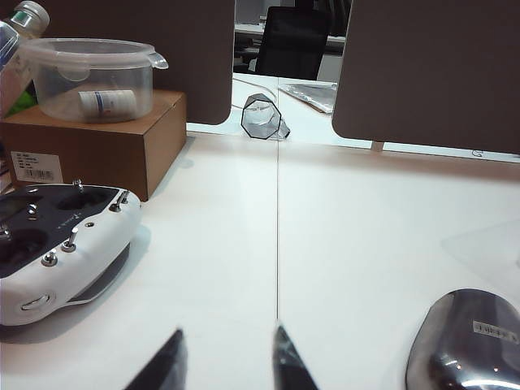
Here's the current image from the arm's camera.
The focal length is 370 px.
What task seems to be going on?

No clear task; the gripper is over an open desk area

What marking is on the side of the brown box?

A white label with a barcode

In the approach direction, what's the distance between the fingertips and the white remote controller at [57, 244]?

6.8 inches

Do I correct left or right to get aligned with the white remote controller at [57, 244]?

left

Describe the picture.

A gripper's fingertips point over a white desk with a white remote controller, a brown box holding a clear plastic container, a shiny silver object, a small faceted object and dark panels behind.

